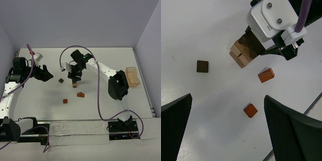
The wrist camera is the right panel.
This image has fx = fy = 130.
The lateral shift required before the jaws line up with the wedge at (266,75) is 11 cm right.
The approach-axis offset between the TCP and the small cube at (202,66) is 17 cm.
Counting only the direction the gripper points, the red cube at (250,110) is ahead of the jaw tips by 10 cm.
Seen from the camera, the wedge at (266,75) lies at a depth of 41 cm.
